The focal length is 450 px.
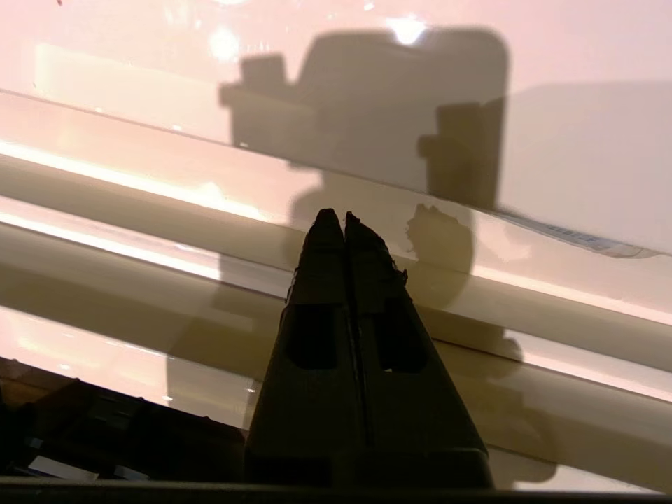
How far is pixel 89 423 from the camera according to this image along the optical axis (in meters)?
0.510

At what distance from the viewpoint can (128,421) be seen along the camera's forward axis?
53.2 centimetres

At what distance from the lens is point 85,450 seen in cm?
47.3

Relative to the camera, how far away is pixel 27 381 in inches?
23.41

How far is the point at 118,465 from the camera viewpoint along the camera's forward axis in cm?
47.8

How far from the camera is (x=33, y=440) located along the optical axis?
45.1cm
